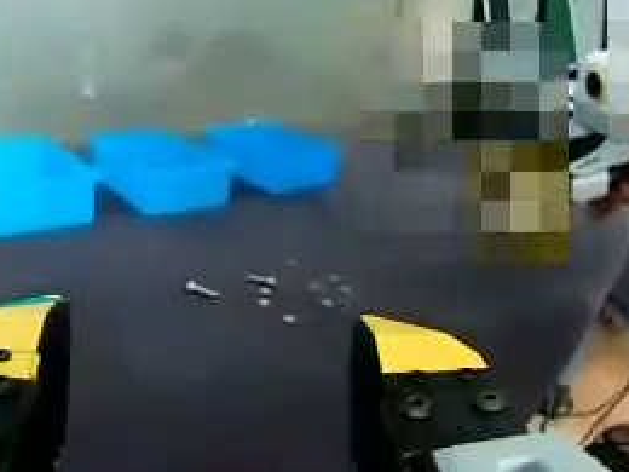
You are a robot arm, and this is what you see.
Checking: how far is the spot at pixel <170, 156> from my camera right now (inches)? 24.8 inches, roughly.
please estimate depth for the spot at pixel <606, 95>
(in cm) Approximately 35.0 centimetres.
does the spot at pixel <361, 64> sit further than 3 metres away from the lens no
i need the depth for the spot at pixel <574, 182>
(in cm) I'd say 34.9 centimetres.
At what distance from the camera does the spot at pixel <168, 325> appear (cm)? 34.1 centimetres, roughly.
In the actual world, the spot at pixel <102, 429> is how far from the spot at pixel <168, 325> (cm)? Close to 11.0 centimetres.
